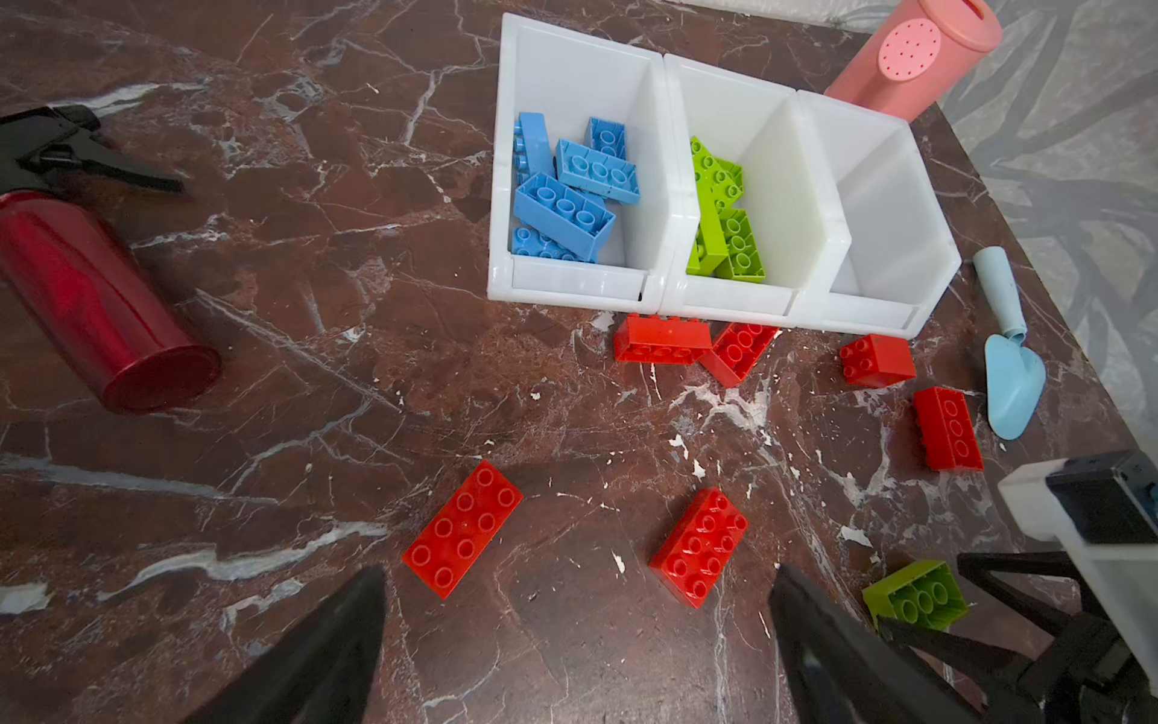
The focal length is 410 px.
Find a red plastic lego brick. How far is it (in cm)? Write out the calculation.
Position in the image: (448, 546)
Edge pixels: (441, 510), (485, 547)
Size in pixels = sqrt((485 - 441)^2 + (547 - 510)^2) = 57 px
Real size: about 3.1 cm
Depth = focal length * real size / size in pixels = 410 * 3.1 / 57 = 22.3 cm
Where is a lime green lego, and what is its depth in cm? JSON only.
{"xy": [918, 596], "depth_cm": 28.5}
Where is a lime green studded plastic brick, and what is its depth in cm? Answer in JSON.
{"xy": [742, 267], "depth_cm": 33.3}
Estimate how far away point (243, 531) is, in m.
0.22
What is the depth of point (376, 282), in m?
0.28
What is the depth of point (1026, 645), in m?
0.31
